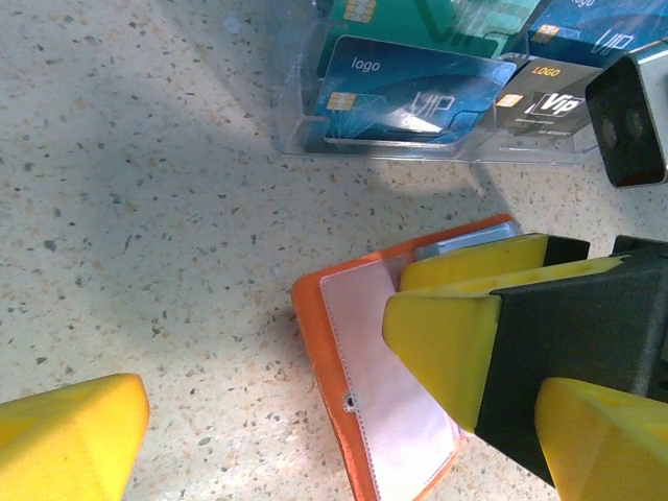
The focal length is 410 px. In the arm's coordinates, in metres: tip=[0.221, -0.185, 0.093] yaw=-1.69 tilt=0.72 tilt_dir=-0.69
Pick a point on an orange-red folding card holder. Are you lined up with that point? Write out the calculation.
Orange-red folding card holder: pixel (360, 354)
Where the gripper would land if lowered vertically: (254, 353)
Error right in the image ~ 0.036 m
Error up in the image ~ 0.001 m
Image right, in the arm's axes = (cos(yaw), sin(yaw)) = (cos(-1.69), sin(-1.69)) = (-0.119, -0.993)
Image up, in the arm's axes = (-sin(yaw), cos(yaw)) = (0.993, -0.119)
Move = error right * image right + error up * image up = 0.036 * (-0.119, -0.993) + 0.001 * (0.993, -0.119) = (-0.003, -0.036) m
New position = tip + move = (0.221, -0.185) + (-0.003, -0.036) = (0.218, -0.221) m
Length of the move = sqrt((-0.003)**2 + (-0.036)**2) = 0.036 m
Lined up (within 0.02 m)? 0.036 >= 0.02, so no
